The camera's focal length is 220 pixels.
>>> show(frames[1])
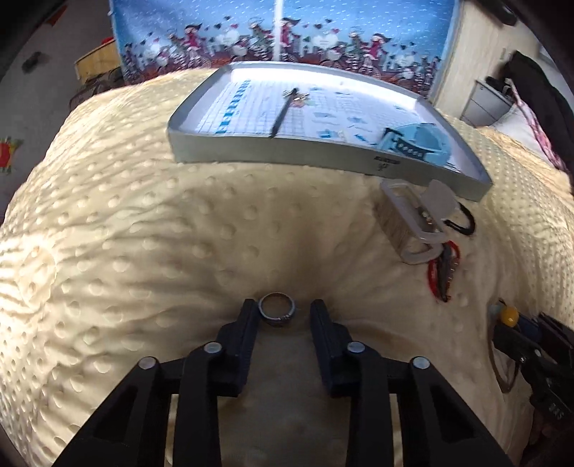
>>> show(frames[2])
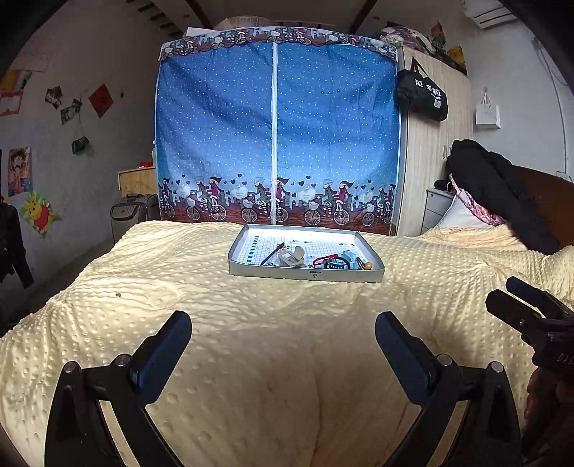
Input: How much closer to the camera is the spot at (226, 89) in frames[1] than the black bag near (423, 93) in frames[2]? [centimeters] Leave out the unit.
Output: 61.5
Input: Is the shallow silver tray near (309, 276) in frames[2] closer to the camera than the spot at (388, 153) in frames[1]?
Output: no
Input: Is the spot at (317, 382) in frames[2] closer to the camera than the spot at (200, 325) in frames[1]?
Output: no
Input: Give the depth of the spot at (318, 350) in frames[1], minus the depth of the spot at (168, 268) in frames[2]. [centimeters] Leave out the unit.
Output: -32.1
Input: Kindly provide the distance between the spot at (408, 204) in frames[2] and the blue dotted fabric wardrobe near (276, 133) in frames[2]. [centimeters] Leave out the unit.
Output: 98.7
